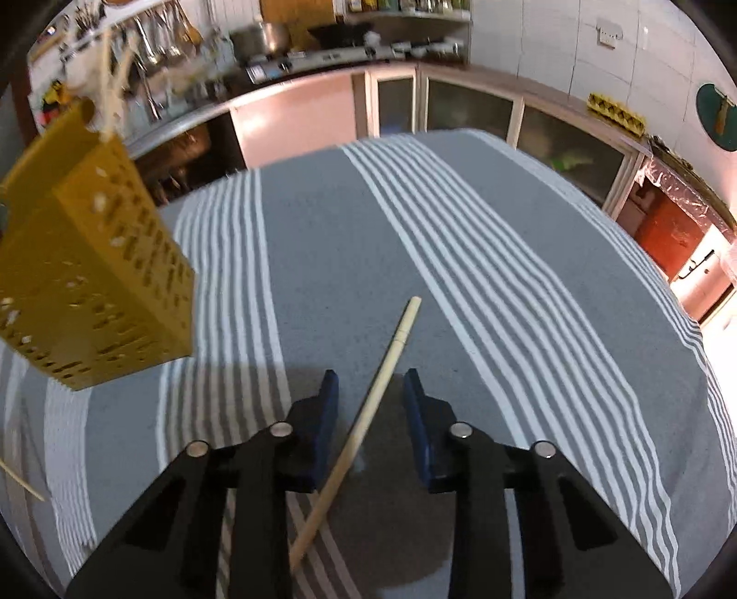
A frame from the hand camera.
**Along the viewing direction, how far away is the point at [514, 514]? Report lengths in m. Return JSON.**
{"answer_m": 0.085}

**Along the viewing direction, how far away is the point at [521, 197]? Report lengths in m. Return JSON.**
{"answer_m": 0.211}

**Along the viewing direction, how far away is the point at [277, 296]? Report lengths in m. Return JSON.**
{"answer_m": 0.166}

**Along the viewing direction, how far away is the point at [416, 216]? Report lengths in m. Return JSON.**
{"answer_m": 0.201}

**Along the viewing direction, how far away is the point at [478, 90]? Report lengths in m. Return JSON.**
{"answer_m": 0.906}

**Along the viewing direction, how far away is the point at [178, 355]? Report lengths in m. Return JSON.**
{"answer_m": 0.142}

